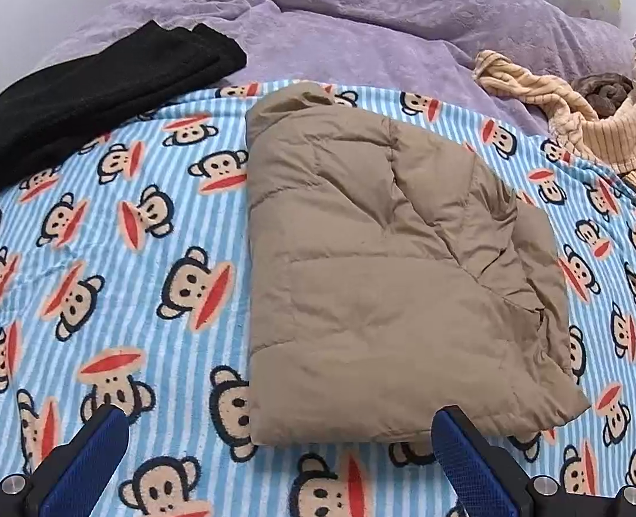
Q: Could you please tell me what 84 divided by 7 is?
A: It is 12.
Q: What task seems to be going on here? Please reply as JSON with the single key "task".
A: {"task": "folding clothes"}
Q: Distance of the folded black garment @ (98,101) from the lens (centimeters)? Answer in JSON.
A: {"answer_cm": 43.5}
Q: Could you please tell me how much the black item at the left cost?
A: I'm sorry, but the photo can't show what it cost.
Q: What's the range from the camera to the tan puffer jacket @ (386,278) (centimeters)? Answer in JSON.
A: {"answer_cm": 25.6}
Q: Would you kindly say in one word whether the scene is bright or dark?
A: Bright
